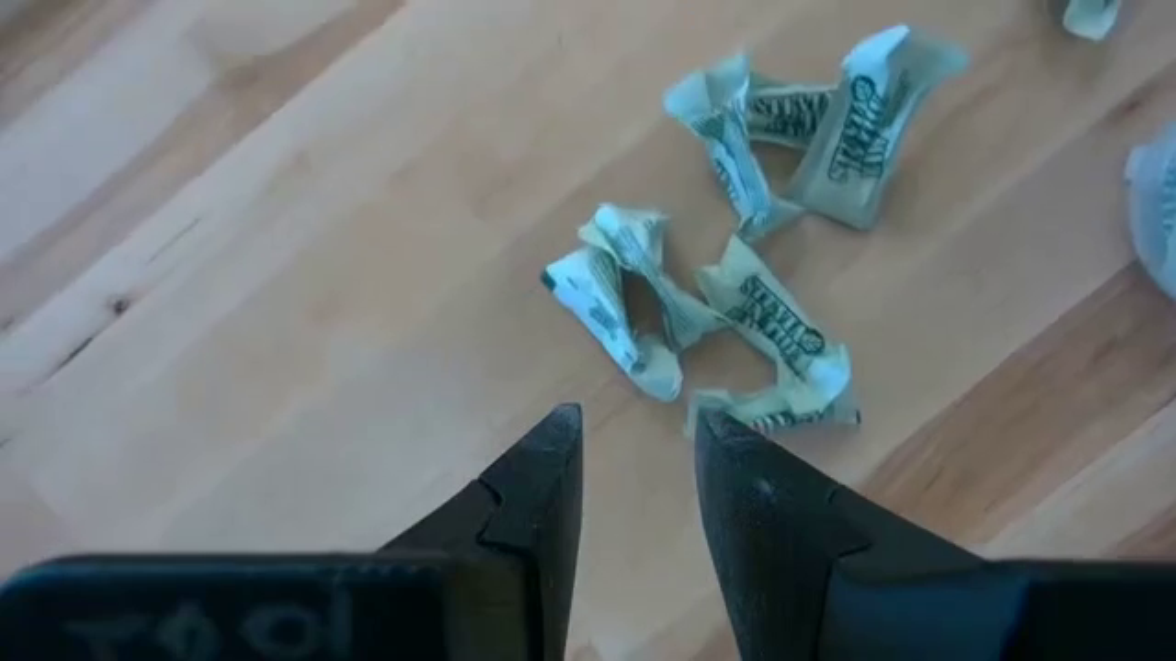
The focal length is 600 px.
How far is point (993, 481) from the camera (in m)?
0.197
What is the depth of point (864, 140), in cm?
18.5
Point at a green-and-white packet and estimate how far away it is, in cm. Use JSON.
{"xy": [704, 101], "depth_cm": 18.2}
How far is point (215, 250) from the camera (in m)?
0.206
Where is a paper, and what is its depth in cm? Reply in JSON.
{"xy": [901, 63], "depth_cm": 16.9}
